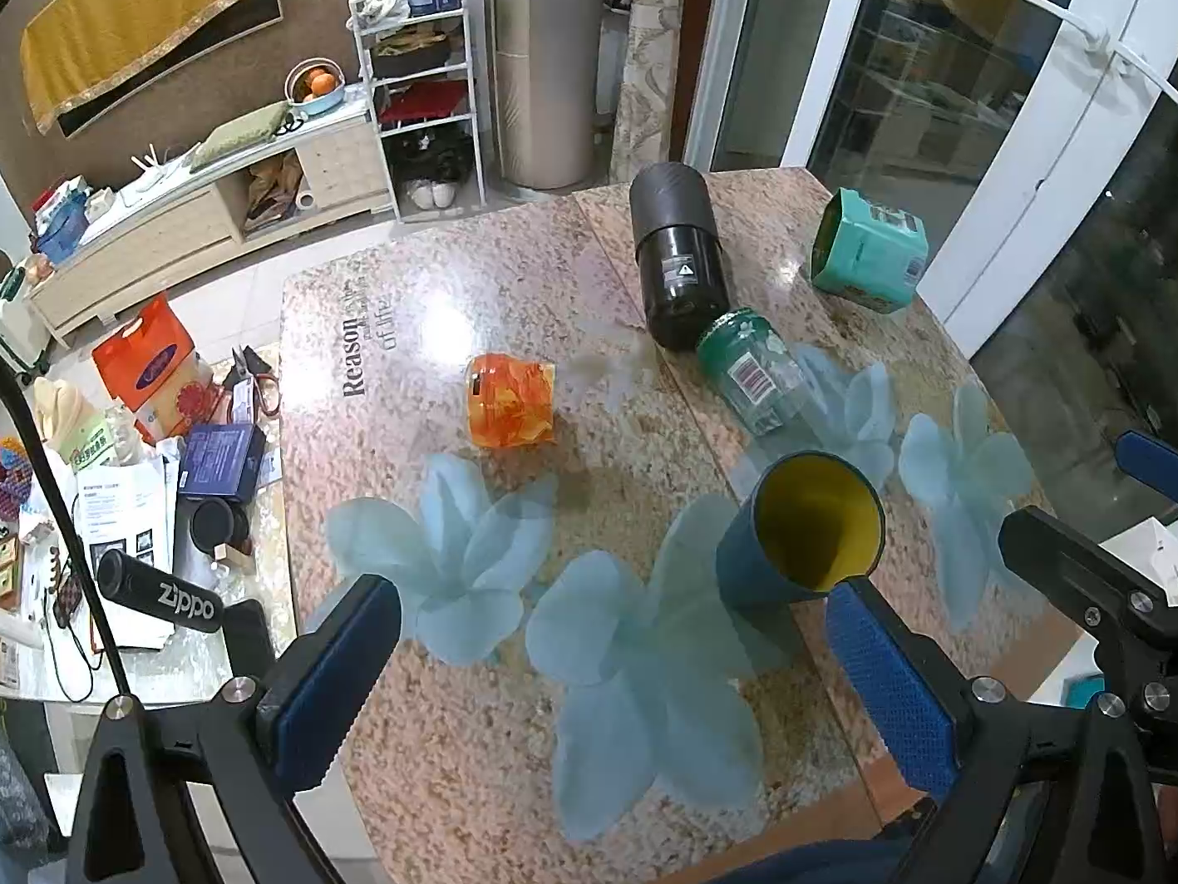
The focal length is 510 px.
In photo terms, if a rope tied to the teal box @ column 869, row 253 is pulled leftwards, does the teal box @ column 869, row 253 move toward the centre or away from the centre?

Toward the centre

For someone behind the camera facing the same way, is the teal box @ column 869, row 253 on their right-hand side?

Yes

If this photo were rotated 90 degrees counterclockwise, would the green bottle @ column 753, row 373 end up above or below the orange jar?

Above

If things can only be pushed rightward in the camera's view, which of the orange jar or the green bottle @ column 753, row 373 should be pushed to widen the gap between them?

The green bottle

